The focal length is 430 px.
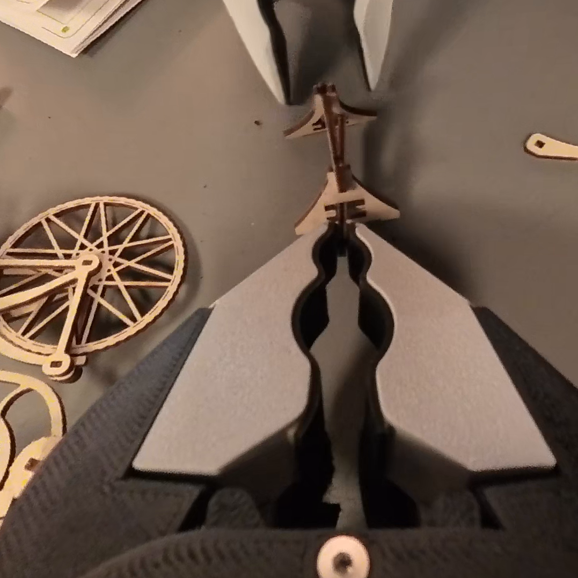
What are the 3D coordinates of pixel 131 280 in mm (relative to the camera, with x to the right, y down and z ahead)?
(-58, -4, 177)

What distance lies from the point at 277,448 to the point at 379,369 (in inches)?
0.93

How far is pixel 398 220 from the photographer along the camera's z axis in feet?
0.529

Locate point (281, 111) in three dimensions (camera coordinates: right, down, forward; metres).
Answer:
(-0.002, -0.078, 0.189)

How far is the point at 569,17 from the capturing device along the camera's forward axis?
0.560ft

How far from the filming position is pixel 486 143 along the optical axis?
16.2 centimetres

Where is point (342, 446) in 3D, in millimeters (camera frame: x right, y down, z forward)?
(19, 51, 142)

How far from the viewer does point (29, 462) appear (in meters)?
0.126

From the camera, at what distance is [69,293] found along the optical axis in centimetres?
16.6

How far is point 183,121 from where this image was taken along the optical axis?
0.199m

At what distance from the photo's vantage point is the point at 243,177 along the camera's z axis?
0.599 feet

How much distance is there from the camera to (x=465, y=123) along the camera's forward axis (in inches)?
6.58

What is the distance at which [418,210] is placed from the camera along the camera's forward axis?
0.160 metres
